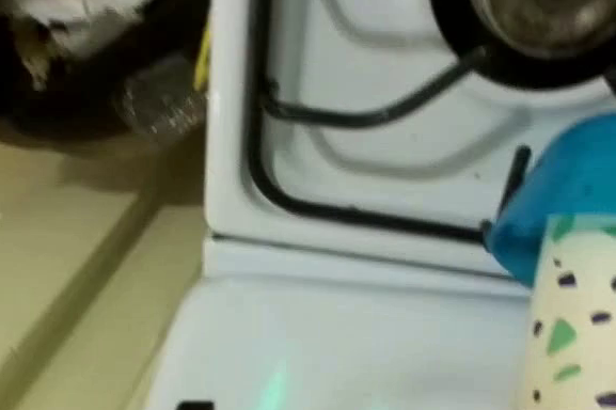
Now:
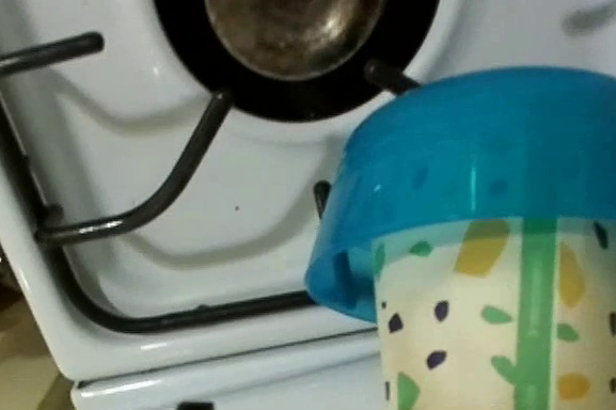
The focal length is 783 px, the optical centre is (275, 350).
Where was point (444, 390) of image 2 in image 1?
[600, 342]
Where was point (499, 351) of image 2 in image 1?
out of view
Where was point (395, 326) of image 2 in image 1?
[566, 282]
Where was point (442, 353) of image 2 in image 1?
[607, 315]
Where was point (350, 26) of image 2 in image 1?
[594, 28]
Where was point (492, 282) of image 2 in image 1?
out of view
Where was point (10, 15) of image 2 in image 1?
out of view
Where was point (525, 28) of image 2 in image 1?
out of view
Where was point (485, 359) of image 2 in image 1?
out of view
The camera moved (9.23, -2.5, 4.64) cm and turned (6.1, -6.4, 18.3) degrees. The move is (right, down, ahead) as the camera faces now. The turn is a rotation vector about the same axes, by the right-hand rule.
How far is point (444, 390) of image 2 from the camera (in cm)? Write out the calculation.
Same point in image 1: (600, 342)
Lens distortion: small
Corrected for the turn = (600, 342) rotated by (-6.1, 6.4, -18.3) degrees = (699, 304)
Parallax in x = 699 - 444 = 255 px
Pixels from centre = 699 - 275 = 424 px
Depth = (focal length × move right - pixels from centre × move ahead) / parallax = (783 × 9.23 - 424 × 4.64) / 255 = (7227.09 - 1967.36) / 255 = 5259.73 / 255 = 20.6 cm
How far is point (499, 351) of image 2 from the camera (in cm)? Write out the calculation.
Same point in image 1: out of view, so can't triangulate
Depth by eye ≈ 20.1 cm
